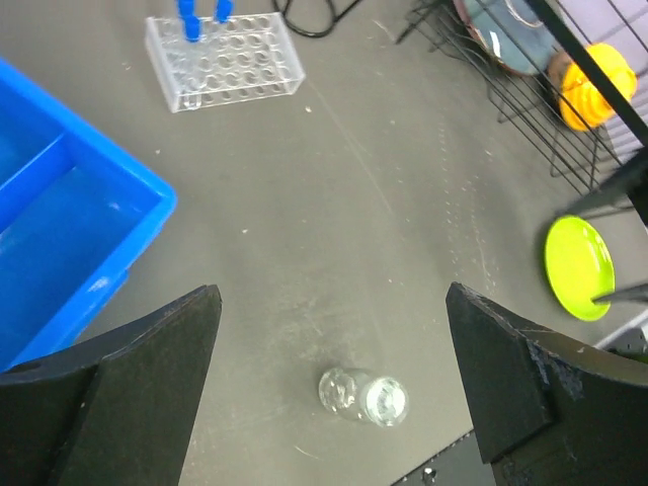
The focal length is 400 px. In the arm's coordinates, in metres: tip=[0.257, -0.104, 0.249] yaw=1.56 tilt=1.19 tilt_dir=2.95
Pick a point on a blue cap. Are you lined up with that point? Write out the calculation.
Blue cap: at (192, 22)
Where the gripper would land, going straight down: (225, 331)
Gap right in the picture ≈ -0.060 m
Gap up in the picture ≈ 0.229 m
Picture right, in the arm's axes = (cos(yaw), sin(yaw)) = (cos(1.56), sin(1.56)) = (0.011, 1.000)
Picture up, in the arm's axes = (-sin(yaw), cos(yaw)) = (-1.000, 0.011)
Move = gap right · picture right + gap up · picture up = -0.060 · (0.011, 1.000) + 0.229 · (-1.000, 0.011) = (-0.230, -0.057) m
New position = tip + move = (0.257, -0.104) + (-0.230, -0.057) = (0.027, -0.161) m
Length of the move = √((-0.230)² + (-0.057)²) = 0.237 m
Lined up (within 0.02 m)? 0.237 ≥ 0.02, so no
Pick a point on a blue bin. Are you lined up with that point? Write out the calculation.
Blue bin: at (84, 208)
Where the gripper would land, going straight down: (225, 331)
Gap right in the picture ≈ -0.123 m
Gap up in the picture ≈ 0.094 m
Picture right, in the arm's axes = (cos(yaw), sin(yaw)) = (cos(1.56), sin(1.56)) = (0.011, 1.000)
Picture up, in the arm's axes = (-sin(yaw), cos(yaw)) = (-1.000, 0.011)
Move = gap right · picture right + gap up · picture up = -0.123 · (0.011, 1.000) + 0.094 · (-1.000, 0.011) = (-0.095, -0.122) m
New position = tip + move = (0.257, -0.104) + (-0.095, -0.122) = (0.162, -0.226) m
Length of the move = √((-0.095)² + (-0.122)²) = 0.155 m
Lined up (within 0.02 m)? 0.155 ≥ 0.02, so no
